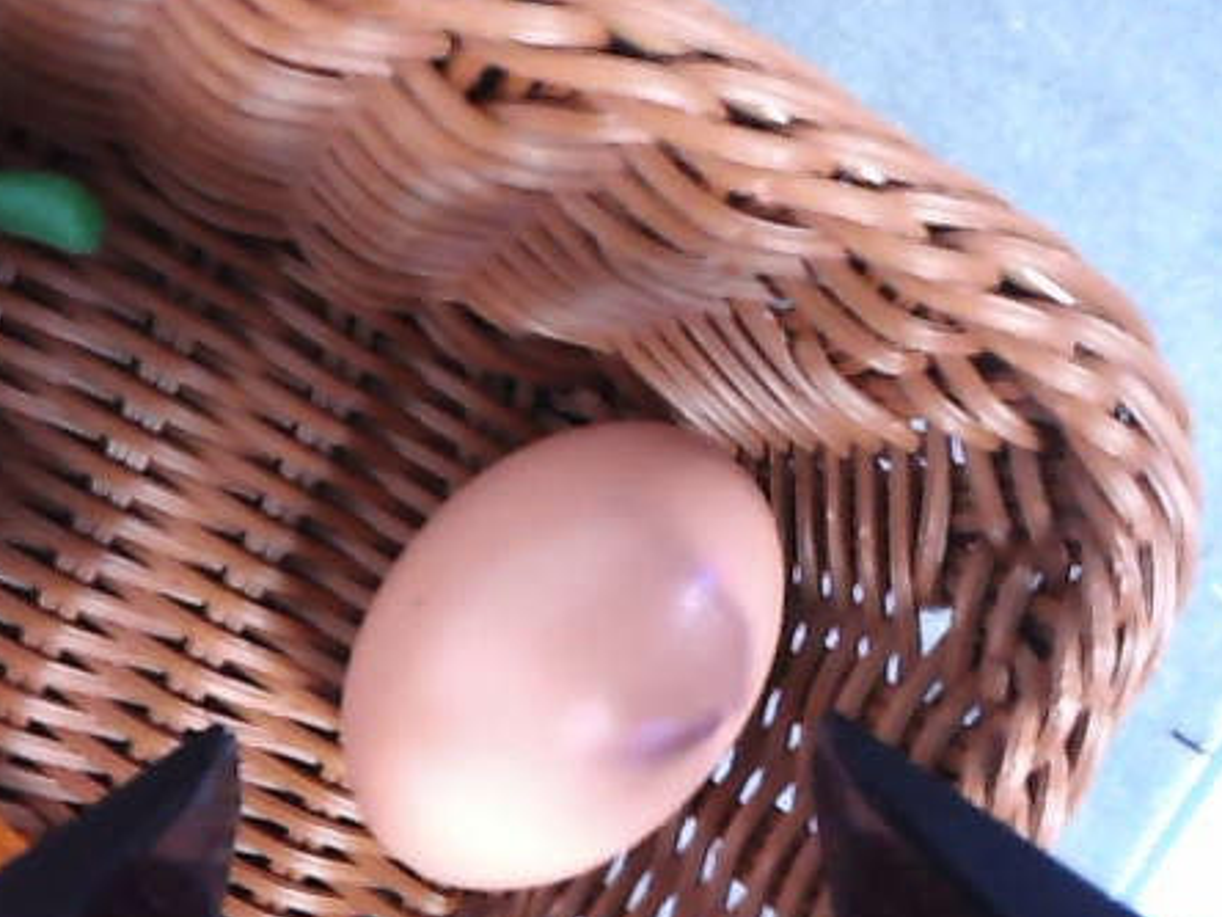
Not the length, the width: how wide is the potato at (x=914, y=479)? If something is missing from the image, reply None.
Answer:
None
